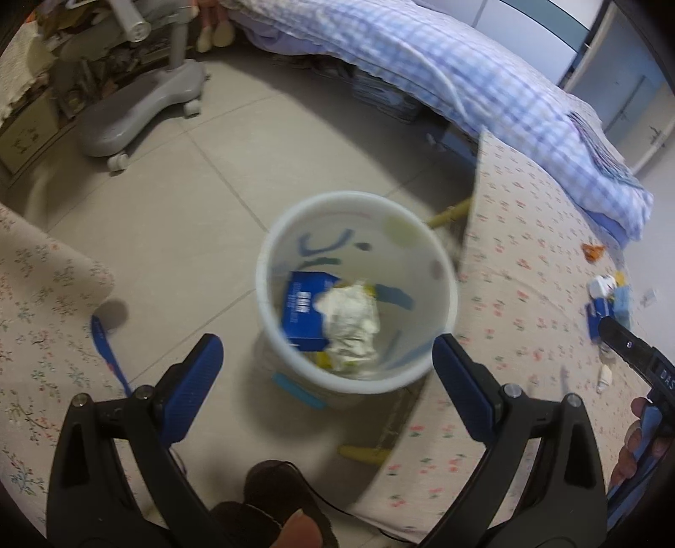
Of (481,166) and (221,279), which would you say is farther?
(221,279)

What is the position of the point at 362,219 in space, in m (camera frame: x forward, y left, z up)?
(0.280, -0.038, 0.051)

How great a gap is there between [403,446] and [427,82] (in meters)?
0.677

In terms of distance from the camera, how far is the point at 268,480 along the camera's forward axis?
0.313 meters

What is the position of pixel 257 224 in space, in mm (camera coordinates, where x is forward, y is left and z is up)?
(572, 160, 94)

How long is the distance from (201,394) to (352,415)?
0.445 metres

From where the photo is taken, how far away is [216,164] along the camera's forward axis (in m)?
0.629

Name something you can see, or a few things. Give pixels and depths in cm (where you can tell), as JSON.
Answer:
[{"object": "round white plastic waste bin", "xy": [357, 291]}, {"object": "blue cardboard box", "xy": [302, 310], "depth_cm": 28.9}, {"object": "grey tiled floor", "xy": [177, 202], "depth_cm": 56.2}]

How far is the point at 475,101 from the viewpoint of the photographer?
422 millimetres

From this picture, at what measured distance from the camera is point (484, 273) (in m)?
0.236

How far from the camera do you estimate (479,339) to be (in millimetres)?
205

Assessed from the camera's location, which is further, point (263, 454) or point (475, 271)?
point (263, 454)

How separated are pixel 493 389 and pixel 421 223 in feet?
0.688

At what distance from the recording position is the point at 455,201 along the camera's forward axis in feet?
2.352

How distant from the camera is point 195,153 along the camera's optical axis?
636 mm

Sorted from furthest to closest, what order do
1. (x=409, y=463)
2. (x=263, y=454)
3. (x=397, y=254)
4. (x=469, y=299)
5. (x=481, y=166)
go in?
1. (x=263, y=454)
2. (x=481, y=166)
3. (x=397, y=254)
4. (x=469, y=299)
5. (x=409, y=463)

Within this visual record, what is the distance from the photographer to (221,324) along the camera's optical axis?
1.544 feet

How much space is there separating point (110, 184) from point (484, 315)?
0.925m
